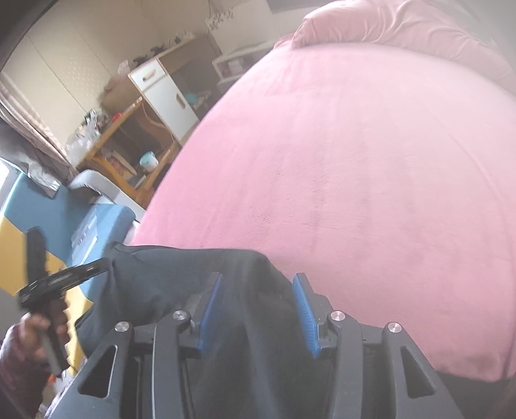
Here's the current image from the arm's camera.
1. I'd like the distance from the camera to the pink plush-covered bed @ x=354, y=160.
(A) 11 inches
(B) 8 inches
(B) 8 inches
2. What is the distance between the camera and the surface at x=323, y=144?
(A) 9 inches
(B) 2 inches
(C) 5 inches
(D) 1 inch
(A) 9 inches
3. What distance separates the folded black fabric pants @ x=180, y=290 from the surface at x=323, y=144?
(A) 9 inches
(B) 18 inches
(A) 9 inches
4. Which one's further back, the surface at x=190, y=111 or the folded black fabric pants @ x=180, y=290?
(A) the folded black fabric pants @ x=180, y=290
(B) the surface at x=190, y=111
(B) the surface at x=190, y=111
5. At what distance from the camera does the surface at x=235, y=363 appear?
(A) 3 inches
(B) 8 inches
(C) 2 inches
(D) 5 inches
(D) 5 inches
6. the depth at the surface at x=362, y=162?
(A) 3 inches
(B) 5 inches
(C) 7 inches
(C) 7 inches
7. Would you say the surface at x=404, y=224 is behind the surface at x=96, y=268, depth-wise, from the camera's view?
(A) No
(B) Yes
(A) No
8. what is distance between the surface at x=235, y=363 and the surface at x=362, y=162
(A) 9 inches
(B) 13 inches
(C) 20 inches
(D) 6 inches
(A) 9 inches
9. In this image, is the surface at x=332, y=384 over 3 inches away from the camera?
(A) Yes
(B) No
(B) No
